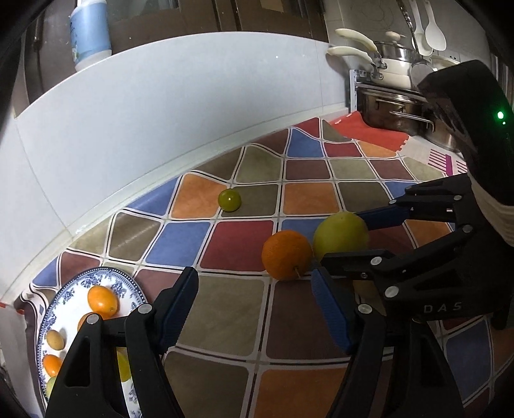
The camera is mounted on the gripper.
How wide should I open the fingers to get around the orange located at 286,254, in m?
About 0.040 meters.
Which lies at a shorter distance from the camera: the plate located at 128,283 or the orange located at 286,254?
Pretty sure it's the orange.
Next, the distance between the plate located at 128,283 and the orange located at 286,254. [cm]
roughly 15.9 centimeters
